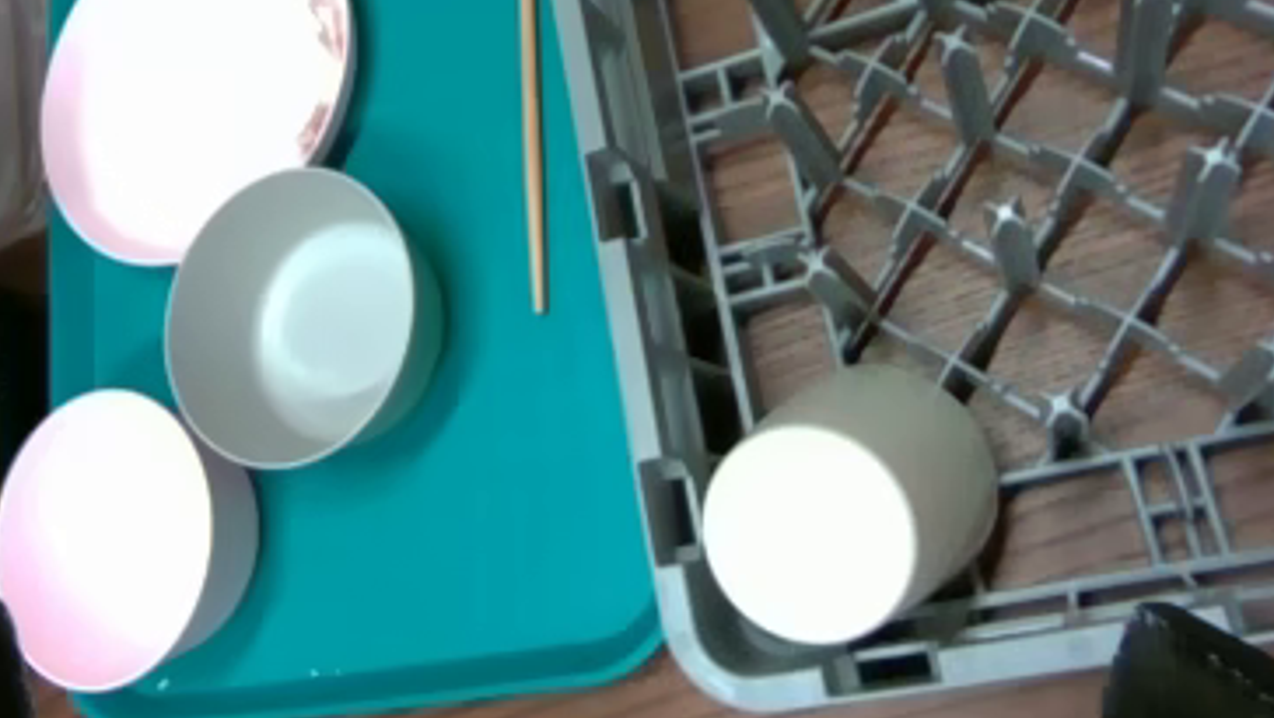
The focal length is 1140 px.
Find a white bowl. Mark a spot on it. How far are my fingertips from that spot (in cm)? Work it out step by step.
Where the fingertips would meet: pixel (558, 664), depth ≈ 9.5 cm
White bowl: pixel (302, 306), depth ≈ 49.6 cm
Ahead = object depth - fingertip depth = 49.6 - 9.5 = 40.1 cm
Right of the fingertips ≈ -11.2 cm
Down from the fingertips ≈ -0.9 cm
Straight-line distance = sqrt(ahead^2 + right^2 + down^2) = sqrt(40.1^2 + (-11.2)^2 + (-0.9)^2) = 41.6 cm
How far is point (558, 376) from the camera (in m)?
0.446
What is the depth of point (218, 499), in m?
0.452
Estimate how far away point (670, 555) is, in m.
0.315
